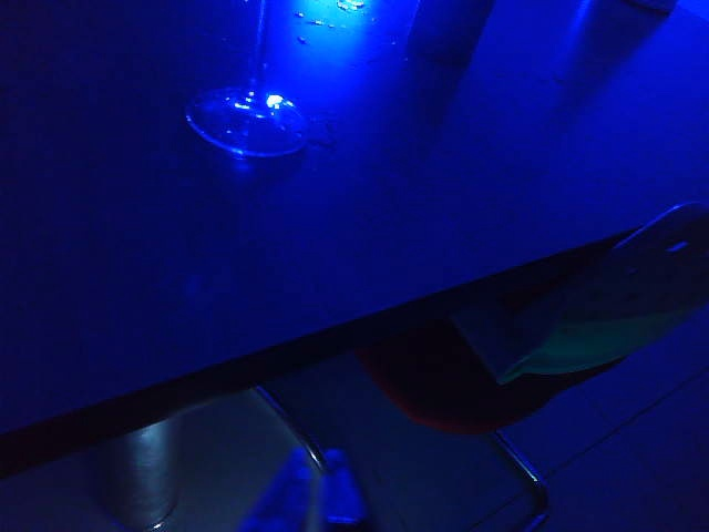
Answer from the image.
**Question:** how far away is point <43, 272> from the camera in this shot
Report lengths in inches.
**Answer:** Approx. 8.1 in.

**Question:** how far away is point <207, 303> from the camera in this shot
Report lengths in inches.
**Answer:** Approx. 8.5 in.

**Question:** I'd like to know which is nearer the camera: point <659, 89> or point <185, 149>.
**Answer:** Point <185, 149>.

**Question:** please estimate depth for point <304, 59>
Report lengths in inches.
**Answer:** Approx. 15.8 in.

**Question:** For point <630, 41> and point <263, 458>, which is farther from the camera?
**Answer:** Point <263, 458>.

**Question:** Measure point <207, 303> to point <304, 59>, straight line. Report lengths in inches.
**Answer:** Approx. 10.2 in.

